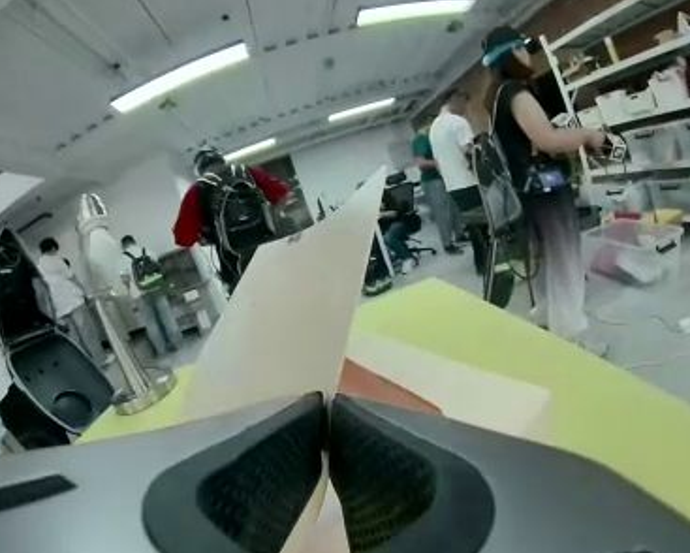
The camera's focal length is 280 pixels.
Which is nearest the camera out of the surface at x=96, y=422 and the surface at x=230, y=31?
I'd say the surface at x=96, y=422.
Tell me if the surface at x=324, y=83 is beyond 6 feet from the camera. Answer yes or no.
Yes.
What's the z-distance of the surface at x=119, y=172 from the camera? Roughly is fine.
About 11 feet from the camera.
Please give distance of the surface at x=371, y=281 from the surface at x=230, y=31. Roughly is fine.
I get 9 feet.
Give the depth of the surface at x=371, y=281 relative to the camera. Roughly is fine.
Close to 10 feet.
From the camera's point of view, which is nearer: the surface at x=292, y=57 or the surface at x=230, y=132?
The surface at x=292, y=57 is closest.
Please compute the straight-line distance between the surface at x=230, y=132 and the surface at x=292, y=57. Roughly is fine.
Somewhere around 7 feet.
